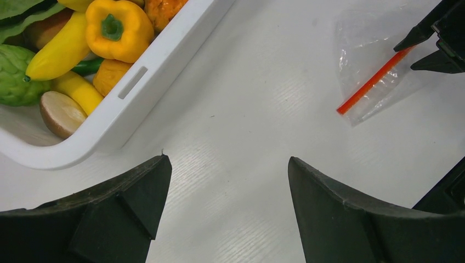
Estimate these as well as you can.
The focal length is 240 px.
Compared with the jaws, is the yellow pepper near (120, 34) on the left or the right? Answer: Left.
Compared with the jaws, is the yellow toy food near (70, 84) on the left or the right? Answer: Left.
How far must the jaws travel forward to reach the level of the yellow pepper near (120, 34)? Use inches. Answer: Around 7.3 in.
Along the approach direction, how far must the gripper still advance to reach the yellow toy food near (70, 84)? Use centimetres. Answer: Around 17.0 cm.
